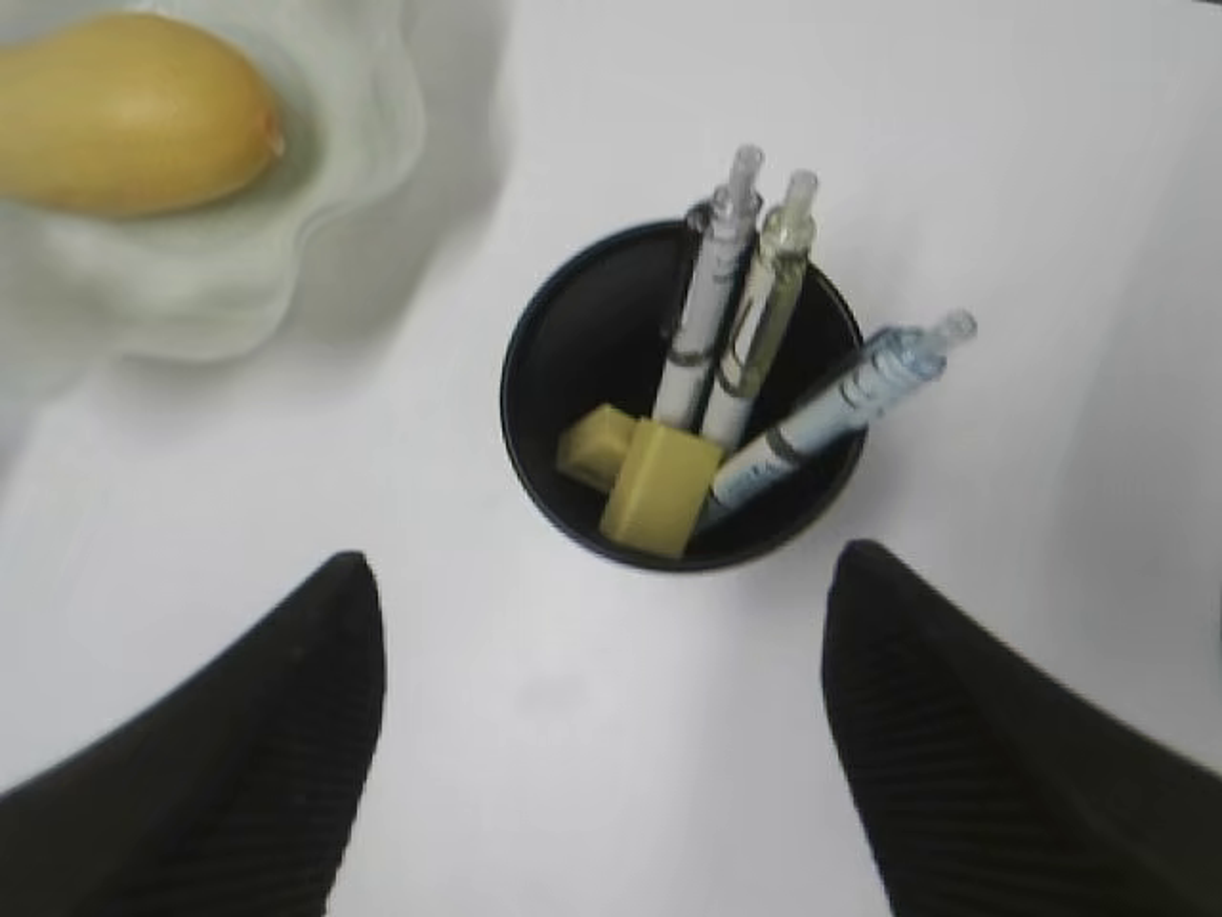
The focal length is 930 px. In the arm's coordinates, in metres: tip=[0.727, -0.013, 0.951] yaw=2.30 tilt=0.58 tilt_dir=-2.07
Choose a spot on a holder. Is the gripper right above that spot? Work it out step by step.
Holder: at (573, 344)
Going straight down, the gripper lands at: (689, 581)
Offset right in the image ≈ -0.032 m
Offset up in the image ≈ 0.061 m
Image right, in the arm's axes = (cos(yaw), sin(yaw)) = (cos(2.30), sin(2.30)) = (-0.666, 0.746)
Image up, in the arm's axes = (-sin(yaw), cos(yaw)) = (-0.746, -0.666)
Move = offset right * image right + offset up * image up = -0.032 * (-0.666, 0.746) + 0.061 * (-0.746, -0.666) = (-0.024, -0.064) m
Goal = tip + move = (0.727, -0.013) + (-0.024, -0.064) = (0.703, -0.077) m
Distance to move = sqrt((-0.024)^2 + (-0.064)^2) = 0.068 m
Lined up (within 0.02 m)? 0.068 >= 0.02, so no
